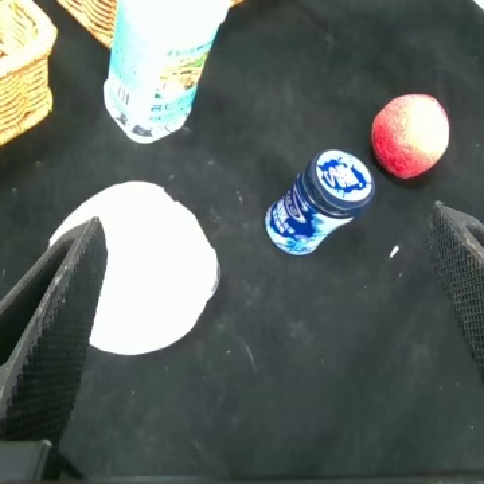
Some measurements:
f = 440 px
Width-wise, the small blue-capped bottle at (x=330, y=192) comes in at 4cm.
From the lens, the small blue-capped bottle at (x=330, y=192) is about 28cm away.
